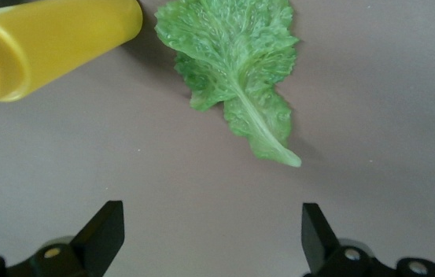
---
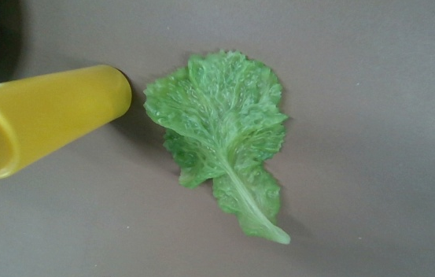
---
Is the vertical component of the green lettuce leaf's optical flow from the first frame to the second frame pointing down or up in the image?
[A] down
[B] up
A

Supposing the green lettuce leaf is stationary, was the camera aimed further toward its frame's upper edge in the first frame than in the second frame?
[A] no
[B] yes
A

